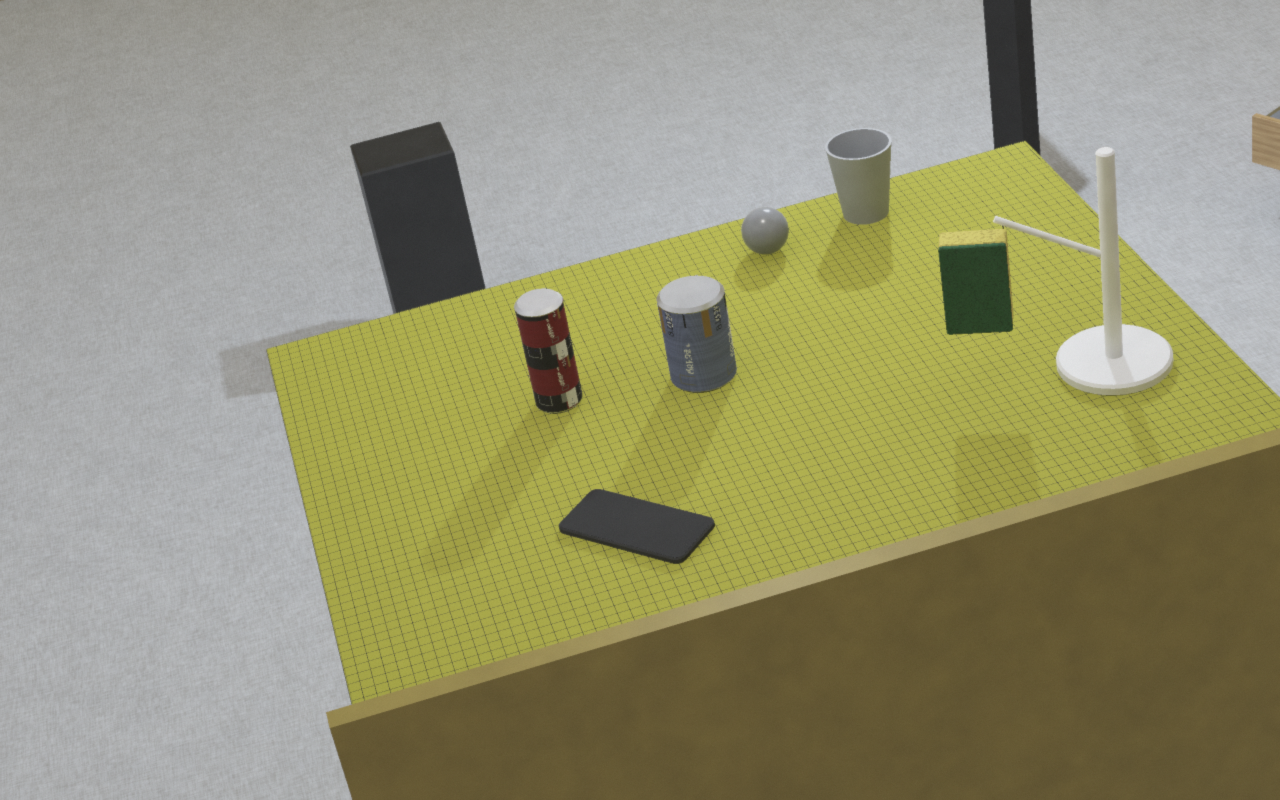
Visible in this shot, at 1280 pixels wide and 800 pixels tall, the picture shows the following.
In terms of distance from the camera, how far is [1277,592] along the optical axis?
6.185ft

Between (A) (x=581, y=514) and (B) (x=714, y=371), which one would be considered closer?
(A) (x=581, y=514)

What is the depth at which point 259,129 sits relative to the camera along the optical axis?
4.923 meters

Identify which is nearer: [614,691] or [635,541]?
[614,691]

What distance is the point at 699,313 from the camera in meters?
2.328

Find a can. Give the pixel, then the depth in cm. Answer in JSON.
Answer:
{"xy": [697, 334], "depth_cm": 234.1}

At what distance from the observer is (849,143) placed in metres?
2.642

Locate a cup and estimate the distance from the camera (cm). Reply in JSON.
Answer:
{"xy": [861, 173], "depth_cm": 258.6}

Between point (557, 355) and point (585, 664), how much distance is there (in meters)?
0.681

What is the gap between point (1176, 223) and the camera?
13.023ft

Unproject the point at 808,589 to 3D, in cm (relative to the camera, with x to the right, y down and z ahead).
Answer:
(13.5, 15.2, 174.7)

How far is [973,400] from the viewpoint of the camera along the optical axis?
7.531 feet

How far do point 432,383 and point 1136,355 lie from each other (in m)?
0.784

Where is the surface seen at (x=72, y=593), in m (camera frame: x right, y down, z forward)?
(-0.925, 0.315, 3.560)

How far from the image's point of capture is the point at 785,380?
7.817 feet

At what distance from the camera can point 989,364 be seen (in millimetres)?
2346

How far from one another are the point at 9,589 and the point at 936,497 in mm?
1967

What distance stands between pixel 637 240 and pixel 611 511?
205.5cm

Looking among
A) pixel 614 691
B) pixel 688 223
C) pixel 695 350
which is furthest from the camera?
pixel 688 223
